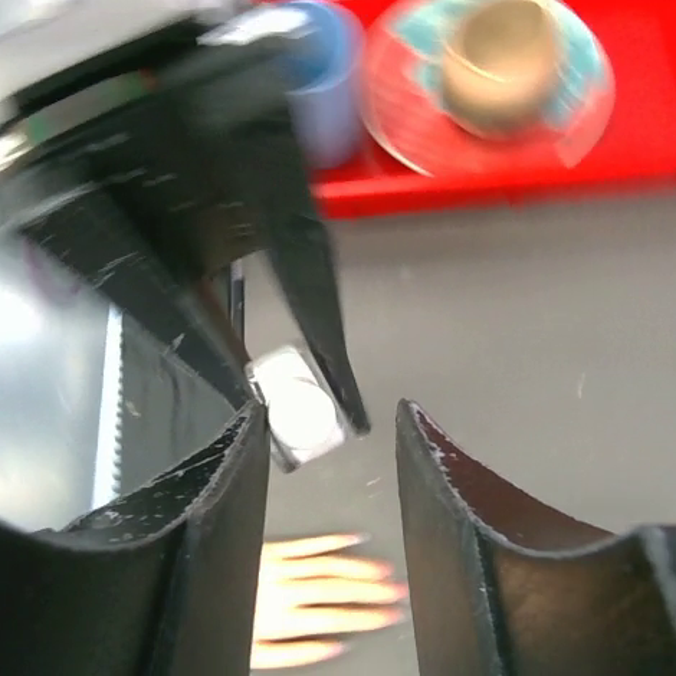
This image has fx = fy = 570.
Query: If the image is cropped to the columns between its left edge and the blue cup located at (320,65)'s center, is the brown cup located at (502,51)'s center inside the crop?
Result: no
Query: Pushing the blue cup located at (320,65) away from the brown cup located at (502,51): left or right, camera view?
Result: left
